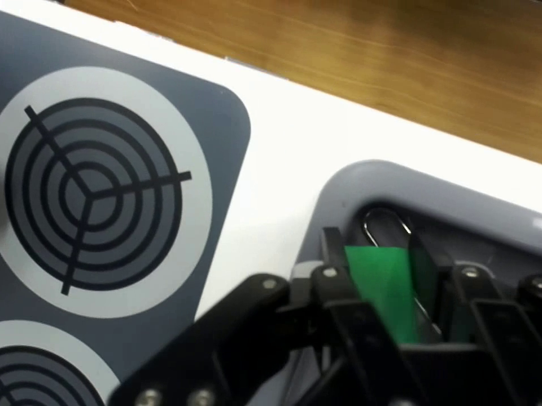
What margin of depth does the point at (180, 272) have over the point at (299, 281)? Use metres.
0.065 m

What margin of depth does the point at (240, 91) have over the point at (428, 274)? Use metres.
0.034 m

Is the point at (441, 207) nearer than 0.12 m to the camera or not?
no

If I'm looking through this camera, how far away is the point at (409, 198)? Use metres.
0.166 m

Could you tell me how far apart the point at (299, 281) and the point at (240, 91) really are? Use metres.
0.089 m

Could you estimate how far the point at (249, 107) is from the camera? Use metres.
0.178 m

